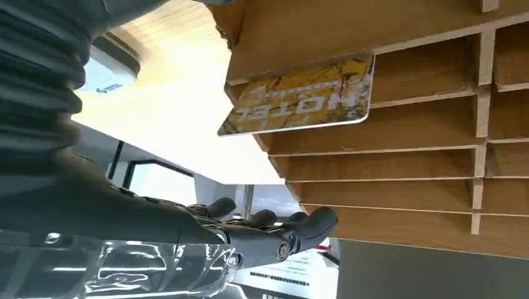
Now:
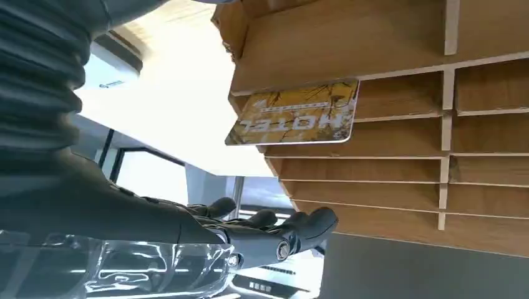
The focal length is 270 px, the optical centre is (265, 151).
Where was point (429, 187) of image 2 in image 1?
[459, 184]
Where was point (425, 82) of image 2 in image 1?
[454, 56]
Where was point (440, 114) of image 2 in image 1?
[474, 91]
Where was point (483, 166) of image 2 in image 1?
[528, 156]
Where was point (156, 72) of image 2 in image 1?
[155, 75]
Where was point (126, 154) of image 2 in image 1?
[136, 166]
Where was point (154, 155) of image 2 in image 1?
[164, 167]
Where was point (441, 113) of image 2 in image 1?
[477, 90]
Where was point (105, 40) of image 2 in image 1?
[102, 42]
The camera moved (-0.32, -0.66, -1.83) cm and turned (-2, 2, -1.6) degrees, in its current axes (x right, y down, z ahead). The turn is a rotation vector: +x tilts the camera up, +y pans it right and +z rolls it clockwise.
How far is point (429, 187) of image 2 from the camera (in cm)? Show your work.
Same point in image 1: (459, 184)
Lens distortion: small
Corrected for the turn = (459, 184) rotated by (2, -2, 1.6) degrees = (444, 179)
Disparity in x = 444 - 429 = 15 px
Pixels from centre = 444 - 265 = 179 px
Depth = (focal length · move right - pixels from centre · move ahead) / disparity = (270 · (-0.32) - 179 · (-1.83)) / 15 = (-86.4 - (-327.57)) / 15 = 241.17 / 15 = 16.1 cm
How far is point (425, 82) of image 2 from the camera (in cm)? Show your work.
Same point in image 1: (454, 56)
Lens distortion: small
Corrected for the turn = (454, 56) rotated by (2, -2, 1.6) degrees = (445, 53)
Disparity in y = 53 - 82 = -29 px
Pixels from centre = 53 - 151 = -98 px
Depth = (focal length · move down - pixels from centre · move ahead) / disparity = (270 · (-0.66) - (-98) · (-1.83)) / (-29) = (-178.2 - 179.34) / (-29) = -357.54 / (-29) = 12.3 cm
